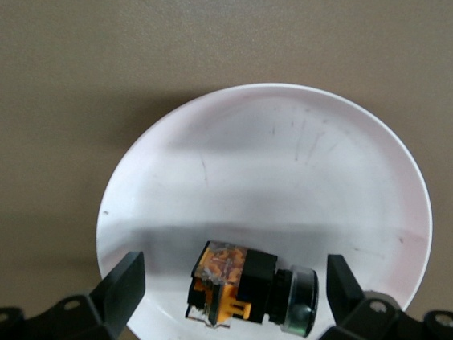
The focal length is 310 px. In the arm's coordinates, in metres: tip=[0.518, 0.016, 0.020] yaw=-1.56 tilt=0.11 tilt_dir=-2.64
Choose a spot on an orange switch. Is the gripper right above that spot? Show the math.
Orange switch: pixel (249, 284)
Spot straight below the gripper: (238, 238)
Gap right in the image ≈ 0.005 m
Gap up in the image ≈ -0.010 m
Image right, in the arm's axes = (cos(yaw), sin(yaw)) = (cos(-1.56), sin(-1.56)) = (0.011, -1.000)
Image up, in the arm's axes = (-sin(yaw), cos(yaw)) = (1.000, 0.011)
Move = gap right × image right + gap up × image up = 0.005 × (0.011, -1.000) + (-0.010) × (1.000, 0.011) = (-0.010, -0.005) m
Goal = tip + move = (0.518, 0.016) + (-0.010, -0.005) = (0.508, 0.011) m
Length of the move = √((-0.010)² + (-0.005)²) = 0.011 m
Lined up (within 0.02 m)? 0.011 < 0.02, so yes
